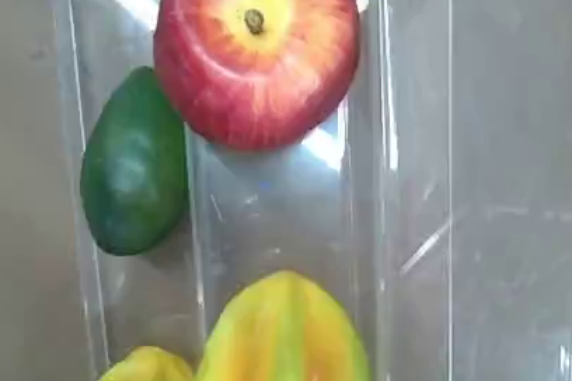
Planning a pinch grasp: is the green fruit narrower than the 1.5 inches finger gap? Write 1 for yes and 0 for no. 0
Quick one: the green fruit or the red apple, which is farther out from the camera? The green fruit.
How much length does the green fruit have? 3.7 inches.
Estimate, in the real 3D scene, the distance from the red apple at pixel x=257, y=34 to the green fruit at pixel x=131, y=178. 4.4 inches.
